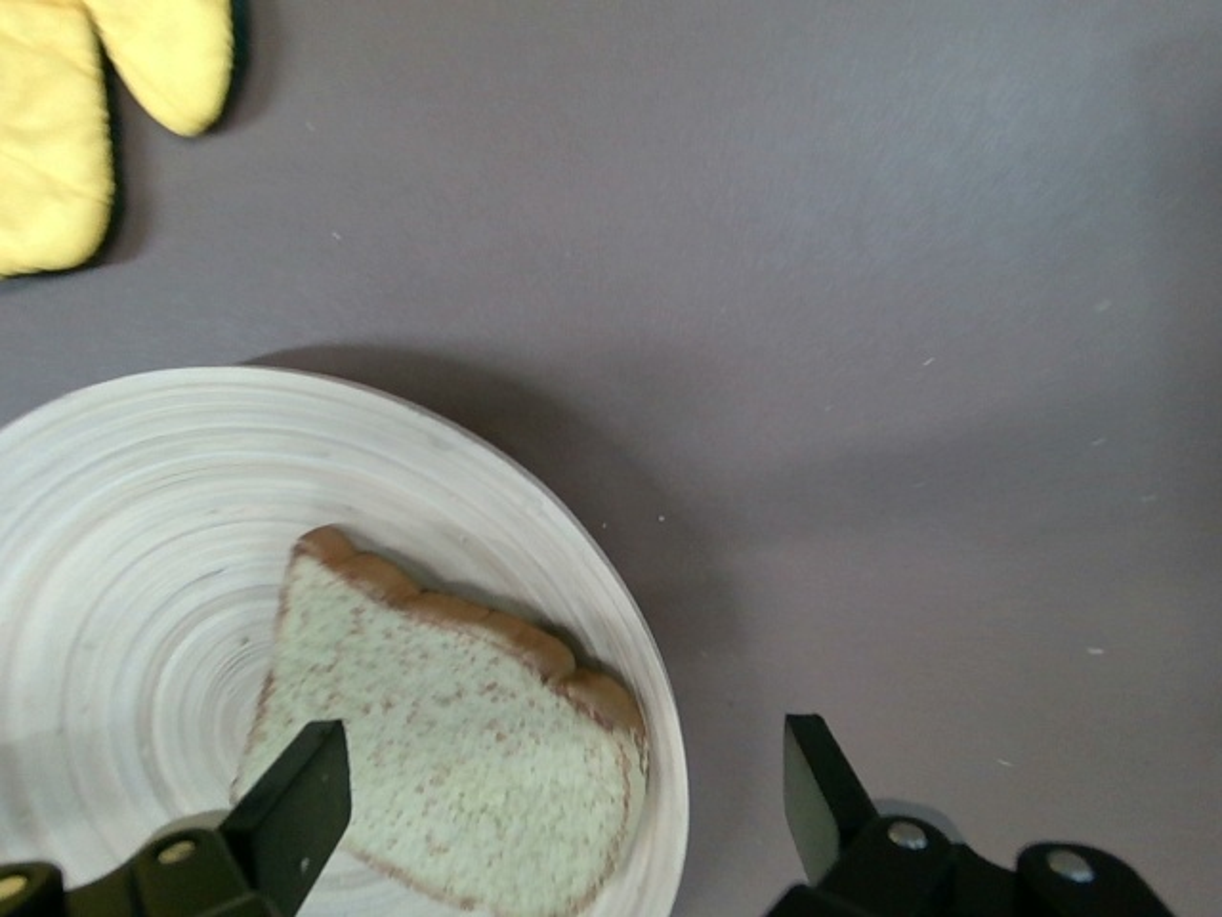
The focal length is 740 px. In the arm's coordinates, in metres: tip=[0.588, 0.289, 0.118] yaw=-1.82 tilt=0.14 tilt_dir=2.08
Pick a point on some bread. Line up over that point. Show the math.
Bread: pixel (499, 755)
Where the gripper would land: (602, 600)
Error right in the picture ≈ -0.035 m
Error up in the picture ≈ -0.055 m
Picture right, in the arm's axes = (cos(yaw), sin(yaw)) = (cos(-1.82), sin(-1.82)) = (-0.247, -0.969)
Picture up, in the arm's axes = (-sin(yaw), cos(yaw)) = (0.969, -0.247)
Move = error right × picture right + error up × picture up = -0.035 × (-0.247, -0.969) + (-0.055) × (0.969, -0.247) = (-0.045, 0.048) m
Goal = tip + move = (0.588, 0.289) + (-0.045, 0.048) = (0.543, 0.337) m
Distance to move = √((-0.045)² + 0.048²) = 0.066 m
Lined up already (within 0.02 m)? 0.066 ≥ 0.02, so no
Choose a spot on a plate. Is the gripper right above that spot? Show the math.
Plate: pixel (159, 491)
Where the gripper would land: (602, 600)
Error right in the picture ≈ -0.148 m
Error up in the picture ≈ 0.033 m
Picture right, in the arm's axes = (cos(yaw), sin(yaw)) = (cos(-1.82), sin(-1.82)) = (-0.247, -0.969)
Picture up, in the arm's axes = (-sin(yaw), cos(yaw)) = (0.969, -0.247)
Move = error right × picture right + error up × picture up = -0.148 × (-0.247, -0.969) + 0.033 × (0.969, -0.247) = (0.069, 0.135) m
Goal = tip + move = (0.588, 0.289) + (0.069, 0.135) = (0.657, 0.424) m
Distance to move = √(0.069² + 0.135²) = 0.152 m
Lined up (within 0.02 m)? 0.152 ≥ 0.02, so no
